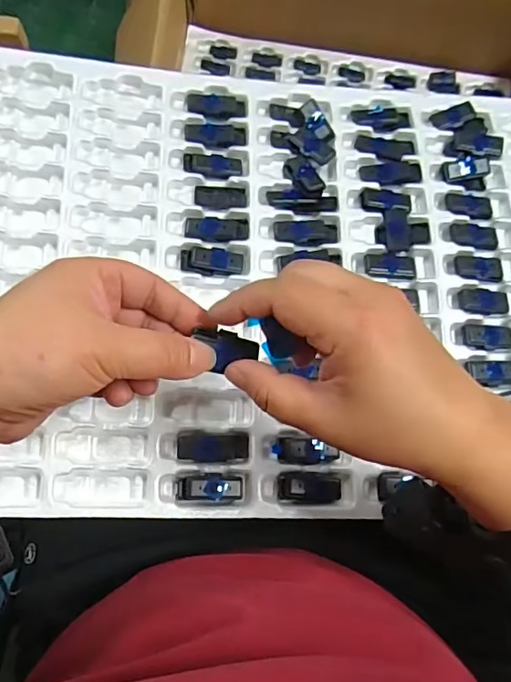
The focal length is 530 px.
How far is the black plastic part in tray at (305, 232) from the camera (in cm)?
40.1
